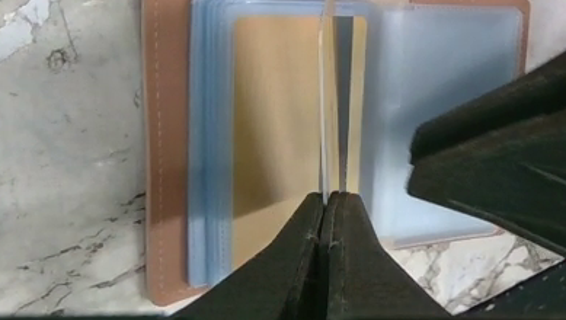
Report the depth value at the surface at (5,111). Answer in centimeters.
17.8 centimeters
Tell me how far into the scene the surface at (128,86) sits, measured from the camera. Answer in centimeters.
19.4 centimeters
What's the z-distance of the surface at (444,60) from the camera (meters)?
0.232 meters
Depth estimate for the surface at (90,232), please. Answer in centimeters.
19.9 centimeters
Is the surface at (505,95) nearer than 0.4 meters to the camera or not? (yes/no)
Yes
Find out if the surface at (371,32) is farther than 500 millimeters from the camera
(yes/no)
No
